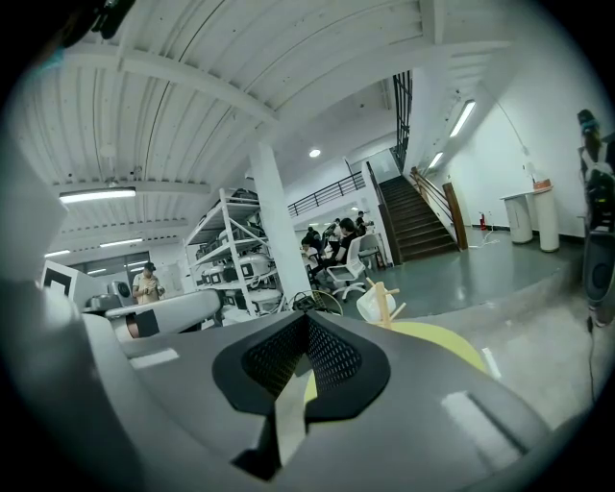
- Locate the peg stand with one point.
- x=381, y=300
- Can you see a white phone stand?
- no
